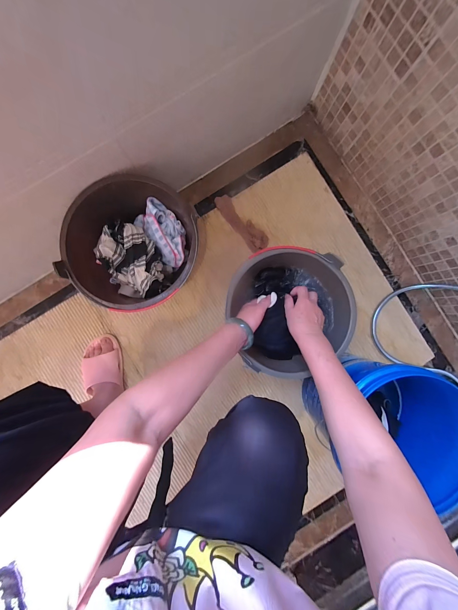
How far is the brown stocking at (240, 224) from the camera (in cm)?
62.2
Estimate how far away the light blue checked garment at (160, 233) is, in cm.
50.4
